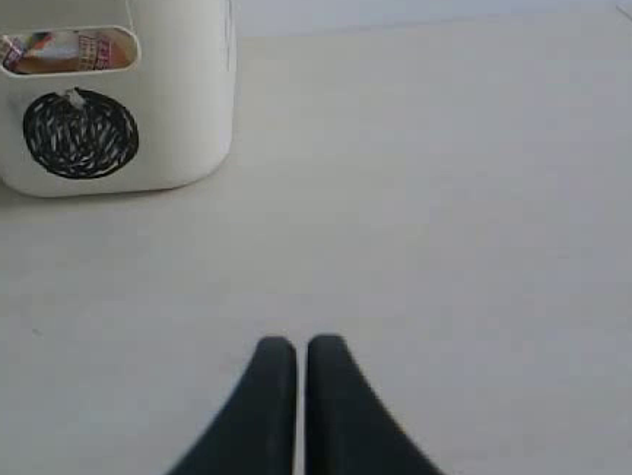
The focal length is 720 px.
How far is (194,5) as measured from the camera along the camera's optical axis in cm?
39.9

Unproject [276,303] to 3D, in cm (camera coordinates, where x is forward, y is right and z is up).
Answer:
(38.4, -2.1, -3.5)

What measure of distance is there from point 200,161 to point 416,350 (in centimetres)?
19.6

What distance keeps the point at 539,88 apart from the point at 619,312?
24.4 centimetres

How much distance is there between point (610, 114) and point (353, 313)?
0.273 metres

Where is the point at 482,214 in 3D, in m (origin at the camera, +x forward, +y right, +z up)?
(0.436, 0.101, 0.014)

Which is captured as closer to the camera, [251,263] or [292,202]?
[251,263]

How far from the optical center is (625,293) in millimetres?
378

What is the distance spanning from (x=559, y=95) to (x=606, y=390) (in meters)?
0.285

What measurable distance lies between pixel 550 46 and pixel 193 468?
61.1 cm

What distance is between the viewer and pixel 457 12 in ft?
2.186

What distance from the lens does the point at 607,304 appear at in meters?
0.372

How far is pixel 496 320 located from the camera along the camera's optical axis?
0.366 metres

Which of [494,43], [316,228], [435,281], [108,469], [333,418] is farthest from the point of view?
[494,43]

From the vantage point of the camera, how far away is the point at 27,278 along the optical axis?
41.0 centimetres

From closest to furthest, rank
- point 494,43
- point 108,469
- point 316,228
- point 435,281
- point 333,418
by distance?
1. point 333,418
2. point 108,469
3. point 435,281
4. point 316,228
5. point 494,43

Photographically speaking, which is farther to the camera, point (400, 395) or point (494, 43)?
point (494, 43)

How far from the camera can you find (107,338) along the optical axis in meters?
0.371

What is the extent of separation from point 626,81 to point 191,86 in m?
0.344

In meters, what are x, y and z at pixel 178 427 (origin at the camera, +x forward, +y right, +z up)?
(0.327, -0.061, -0.084)

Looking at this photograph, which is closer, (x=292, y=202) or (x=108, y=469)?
(x=108, y=469)

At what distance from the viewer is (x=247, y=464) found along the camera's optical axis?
0.262 ft

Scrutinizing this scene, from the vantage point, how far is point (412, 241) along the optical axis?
41.9 centimetres
